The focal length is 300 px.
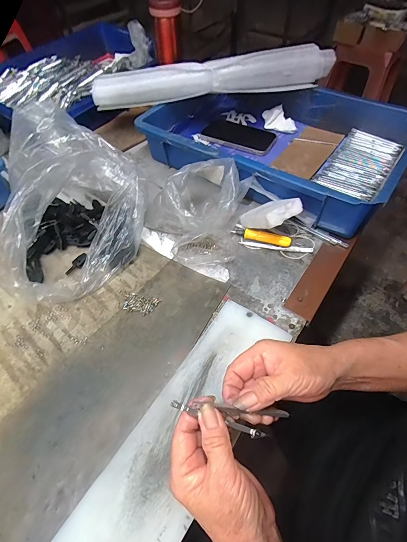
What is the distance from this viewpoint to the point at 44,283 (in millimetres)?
413

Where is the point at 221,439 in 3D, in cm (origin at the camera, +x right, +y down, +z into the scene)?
(1.4, 13.2, 22.5)

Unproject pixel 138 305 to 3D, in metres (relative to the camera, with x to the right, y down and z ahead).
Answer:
(-0.086, 0.046, 0.394)

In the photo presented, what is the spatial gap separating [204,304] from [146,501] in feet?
0.719

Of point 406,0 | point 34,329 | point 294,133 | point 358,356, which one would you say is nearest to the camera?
point 358,356

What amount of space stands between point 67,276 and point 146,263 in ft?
0.373

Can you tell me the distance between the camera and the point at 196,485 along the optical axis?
0.703 feet

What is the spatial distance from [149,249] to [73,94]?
0.354m

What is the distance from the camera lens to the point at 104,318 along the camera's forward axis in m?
0.387

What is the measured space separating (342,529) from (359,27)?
1533mm

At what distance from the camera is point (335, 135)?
0.582m

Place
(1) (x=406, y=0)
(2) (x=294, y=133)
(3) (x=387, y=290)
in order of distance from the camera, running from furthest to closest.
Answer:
(1) (x=406, y=0), (3) (x=387, y=290), (2) (x=294, y=133)

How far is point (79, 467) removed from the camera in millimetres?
287

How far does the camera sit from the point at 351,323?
1.033 m

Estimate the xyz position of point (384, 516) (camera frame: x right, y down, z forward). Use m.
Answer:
(0.133, 0.180, 0.209)

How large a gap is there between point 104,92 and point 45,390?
488 mm

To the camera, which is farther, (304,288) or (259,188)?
(259,188)

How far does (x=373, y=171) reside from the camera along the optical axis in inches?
20.59

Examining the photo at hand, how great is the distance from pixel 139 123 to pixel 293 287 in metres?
0.383

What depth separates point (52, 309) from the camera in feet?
1.300

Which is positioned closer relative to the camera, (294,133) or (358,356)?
(358,356)

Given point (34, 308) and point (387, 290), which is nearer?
point (34, 308)

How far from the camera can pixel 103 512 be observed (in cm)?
25.9
